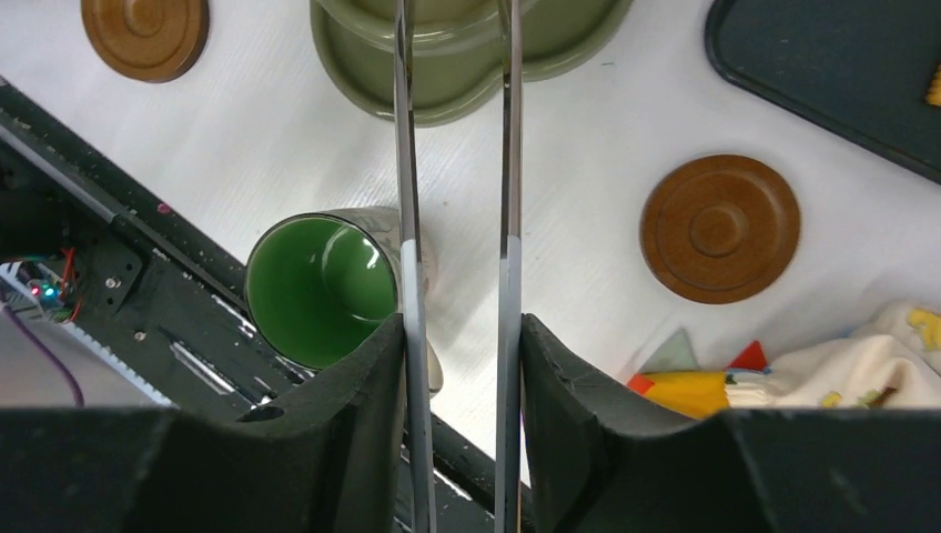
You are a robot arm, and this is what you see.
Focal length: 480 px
If this photo were rotated a quarter turn clockwise, which part would the brown saucer at pixel (720, 224) end up in, top or bottom?
bottom
Suppose a toy car drives from the green-lined mug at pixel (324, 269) straight to the photo's left side. Does it have to cross the middle of the photo?
no
